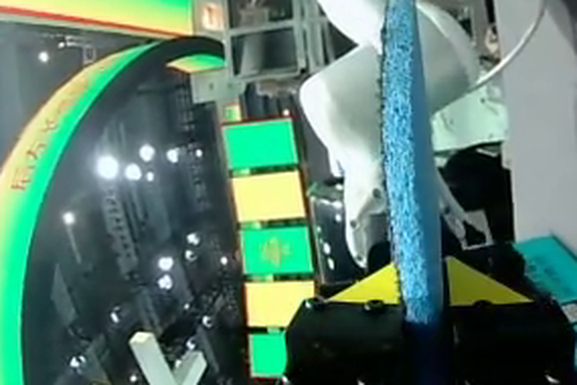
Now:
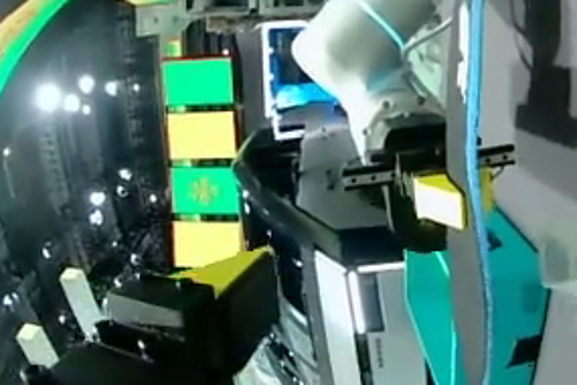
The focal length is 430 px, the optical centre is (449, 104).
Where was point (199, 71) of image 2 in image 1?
[260, 133]
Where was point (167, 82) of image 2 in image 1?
[228, 146]
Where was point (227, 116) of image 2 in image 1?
[293, 176]
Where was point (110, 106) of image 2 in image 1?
[173, 172]
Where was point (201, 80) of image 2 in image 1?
[263, 141]
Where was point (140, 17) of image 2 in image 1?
[195, 84]
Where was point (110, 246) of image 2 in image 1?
[181, 309]
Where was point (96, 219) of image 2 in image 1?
[165, 284]
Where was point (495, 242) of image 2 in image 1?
out of view
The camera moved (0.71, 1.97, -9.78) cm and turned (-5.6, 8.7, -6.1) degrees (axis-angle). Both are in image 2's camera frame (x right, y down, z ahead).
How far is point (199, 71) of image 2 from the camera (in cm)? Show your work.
Same point in image 1: (260, 133)
Lens distortion: too large to triangulate
Estimated depth ≈ 578.4 cm
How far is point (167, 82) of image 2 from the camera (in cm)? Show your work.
Same point in image 1: (228, 146)
Lens distortion: too large to triangulate
Estimated depth ≈ 561.3 cm
